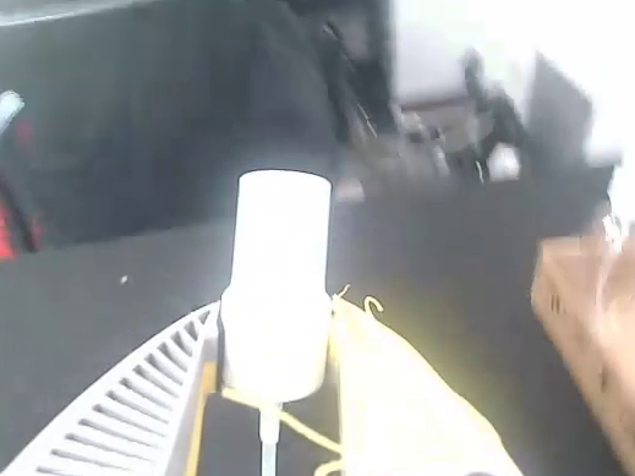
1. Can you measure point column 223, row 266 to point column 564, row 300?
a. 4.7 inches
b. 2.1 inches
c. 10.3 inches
c.
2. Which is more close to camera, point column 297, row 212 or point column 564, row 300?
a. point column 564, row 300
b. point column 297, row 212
b.
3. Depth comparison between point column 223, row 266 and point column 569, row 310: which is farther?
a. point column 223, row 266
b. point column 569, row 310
a.
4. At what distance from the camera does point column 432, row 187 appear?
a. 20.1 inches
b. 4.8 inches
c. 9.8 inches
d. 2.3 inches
a.
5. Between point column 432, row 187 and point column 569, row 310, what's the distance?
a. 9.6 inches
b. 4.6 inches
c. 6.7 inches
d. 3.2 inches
c.
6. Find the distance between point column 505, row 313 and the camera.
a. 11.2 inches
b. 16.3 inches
b.
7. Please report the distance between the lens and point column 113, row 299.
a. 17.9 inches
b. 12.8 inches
a.
